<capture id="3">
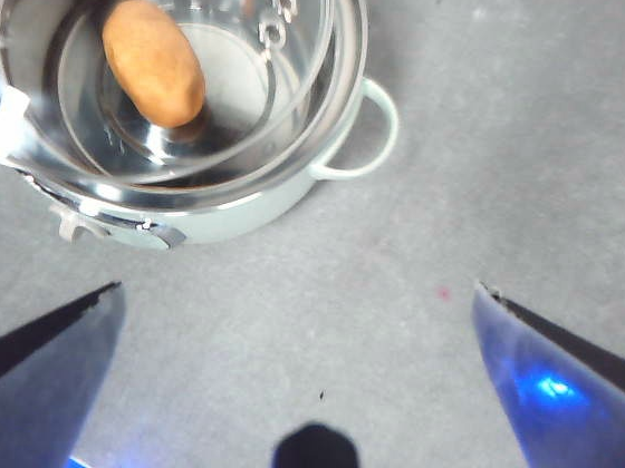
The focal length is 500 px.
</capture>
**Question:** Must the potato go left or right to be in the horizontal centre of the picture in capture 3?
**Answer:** Right.

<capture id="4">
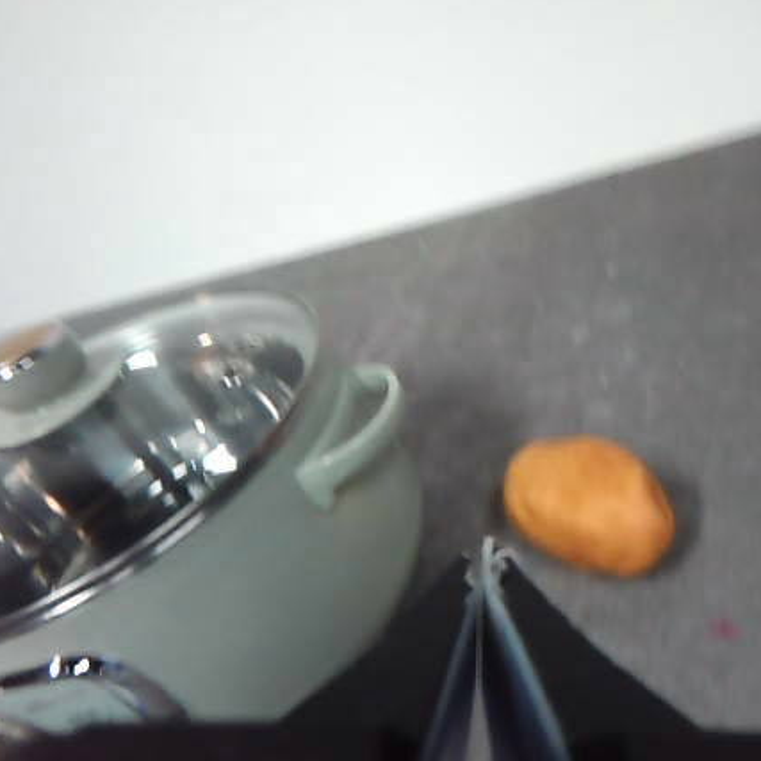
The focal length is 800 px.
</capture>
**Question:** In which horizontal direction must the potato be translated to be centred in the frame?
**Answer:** Left.

